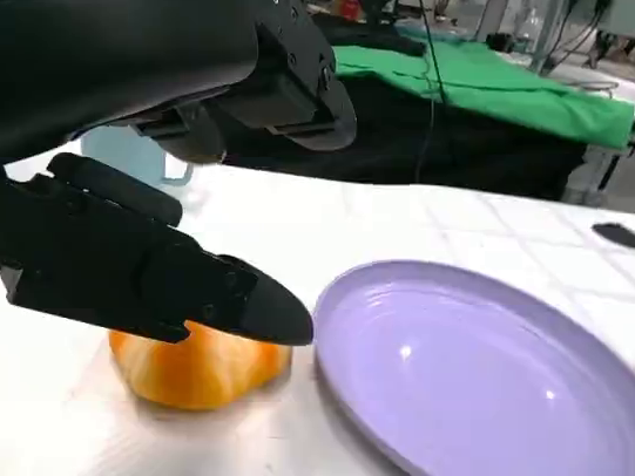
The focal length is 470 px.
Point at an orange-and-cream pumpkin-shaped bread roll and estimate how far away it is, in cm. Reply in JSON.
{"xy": [205, 371], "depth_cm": 23.7}
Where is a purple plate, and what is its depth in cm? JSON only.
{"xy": [468, 379], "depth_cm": 29.2}
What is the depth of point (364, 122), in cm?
80.6
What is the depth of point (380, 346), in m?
0.305
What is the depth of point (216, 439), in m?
0.233
